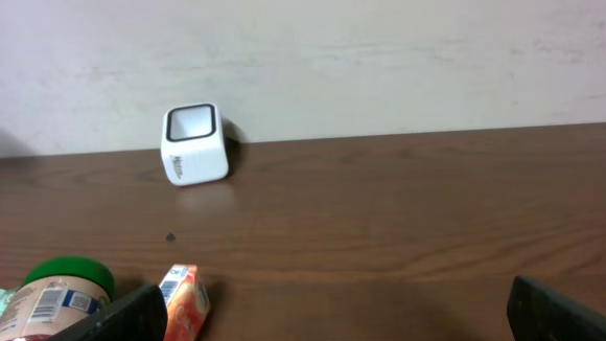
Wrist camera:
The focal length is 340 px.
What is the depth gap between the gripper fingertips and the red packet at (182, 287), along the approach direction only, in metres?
~0.129m.
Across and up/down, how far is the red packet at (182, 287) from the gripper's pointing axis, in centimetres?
Left by 11.4cm, then down by 10.4cm.
